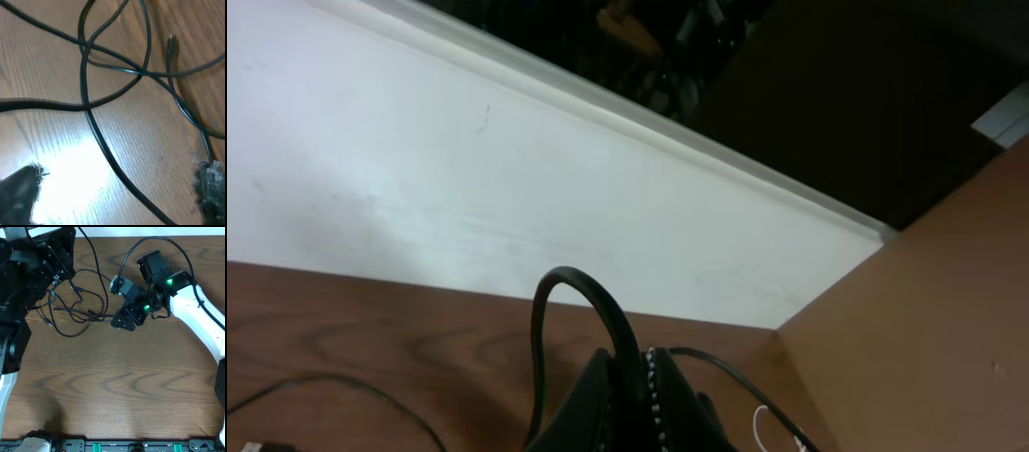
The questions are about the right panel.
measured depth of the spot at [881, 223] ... 979 millimetres
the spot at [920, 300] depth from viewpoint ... 847 millimetres
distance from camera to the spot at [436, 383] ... 529 millimetres
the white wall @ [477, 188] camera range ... 516 millimetres
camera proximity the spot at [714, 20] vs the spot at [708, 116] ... the spot at [714, 20]
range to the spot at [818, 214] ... 780 millimetres
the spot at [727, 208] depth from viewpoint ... 684 millimetres
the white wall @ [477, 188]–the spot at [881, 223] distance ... 925 millimetres
